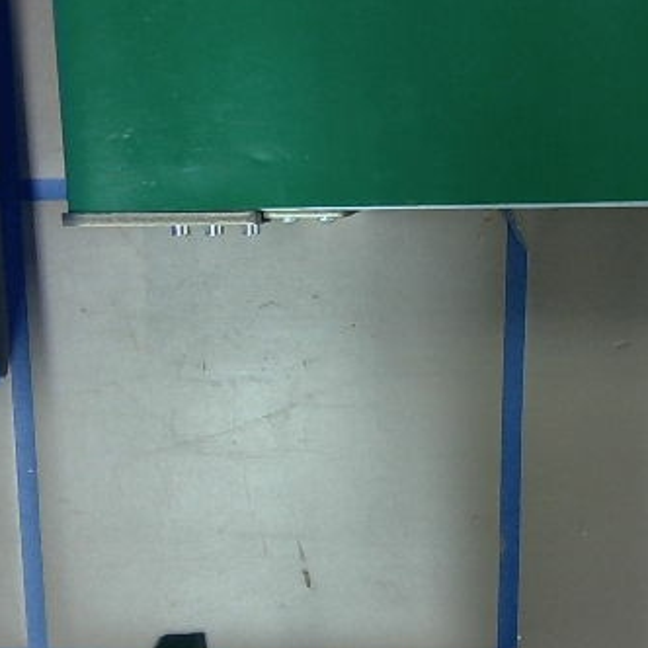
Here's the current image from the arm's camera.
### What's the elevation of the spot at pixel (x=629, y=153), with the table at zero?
7.1 centimeters

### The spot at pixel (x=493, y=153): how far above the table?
7.0 centimeters

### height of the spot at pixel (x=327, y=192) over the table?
7.1 centimeters

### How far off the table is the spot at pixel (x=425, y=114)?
6.9 centimeters

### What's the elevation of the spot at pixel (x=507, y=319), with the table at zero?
0.0 centimeters

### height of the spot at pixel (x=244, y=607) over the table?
0.0 centimeters

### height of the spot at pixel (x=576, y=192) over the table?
7.2 centimeters

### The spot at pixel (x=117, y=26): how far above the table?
6.9 centimeters

